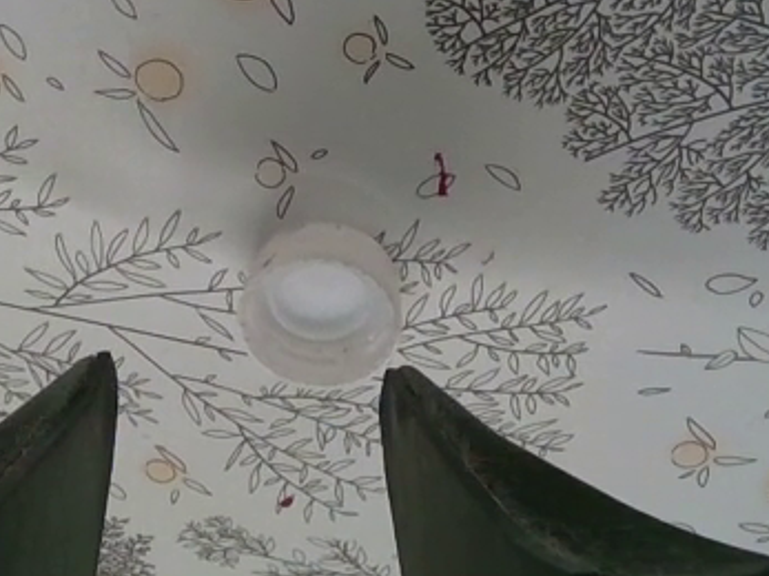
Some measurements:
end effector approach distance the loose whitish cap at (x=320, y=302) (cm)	2.4
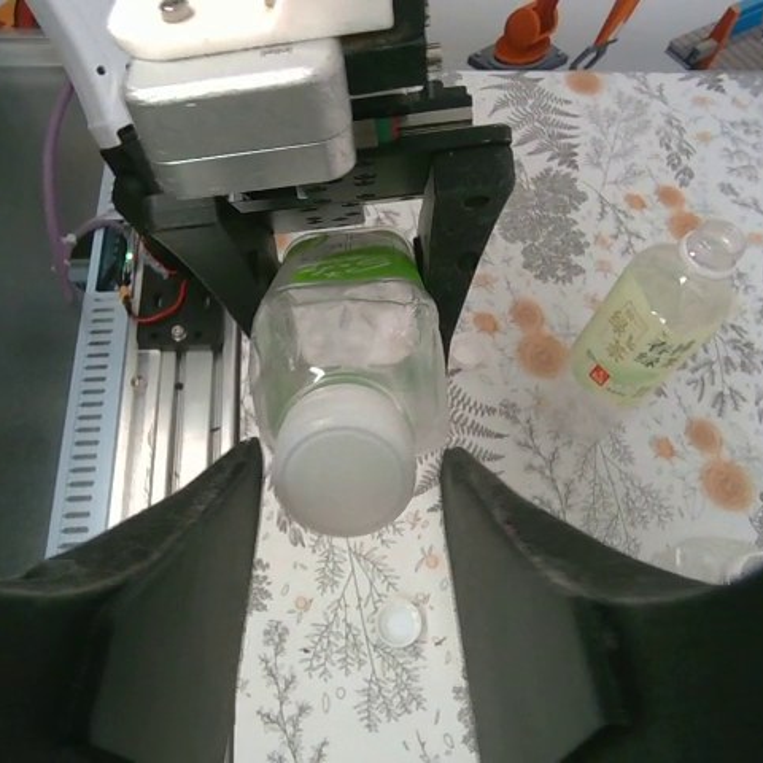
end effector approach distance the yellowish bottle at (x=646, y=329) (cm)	17.4
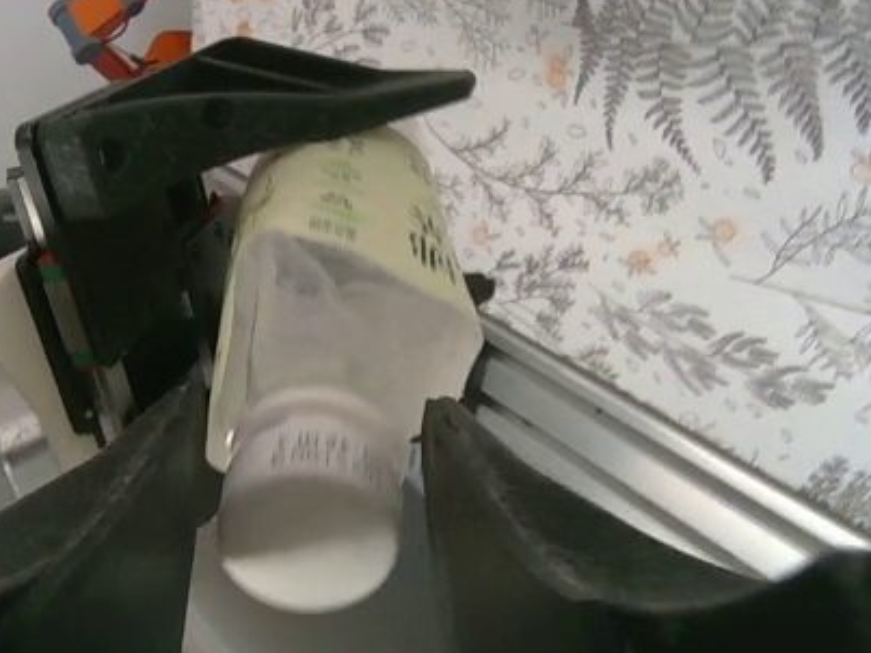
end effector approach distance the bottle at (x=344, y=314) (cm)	2.1
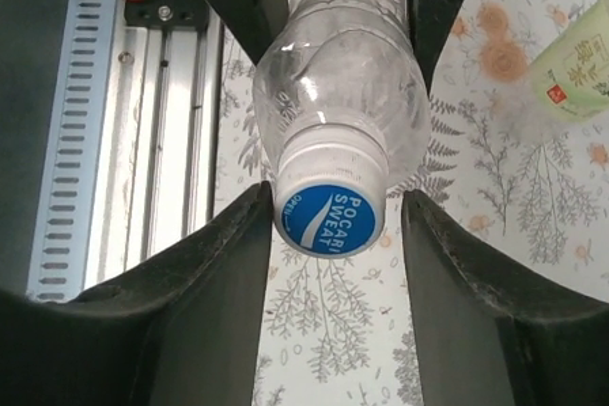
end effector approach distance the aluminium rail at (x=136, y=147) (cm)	18.8
